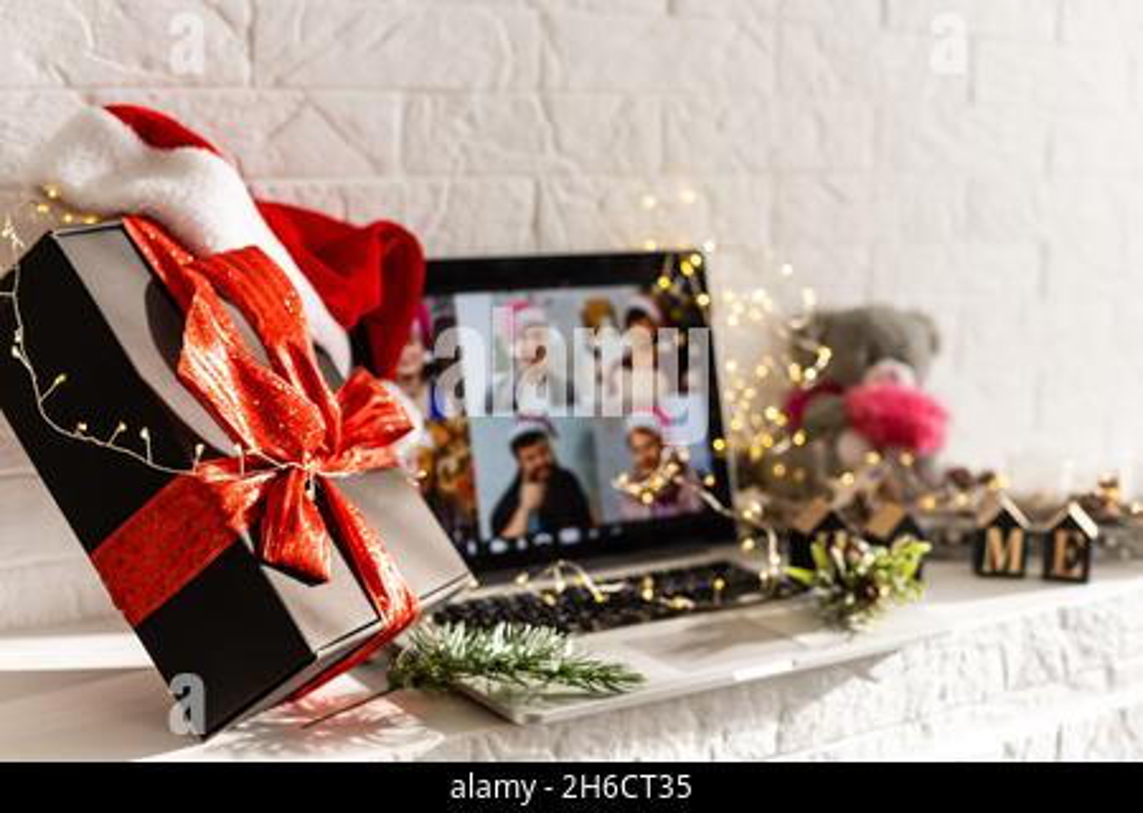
(1) I need the width of the red ribbon. (Unit: meters)
Solution: Best guess: 0.21 m.
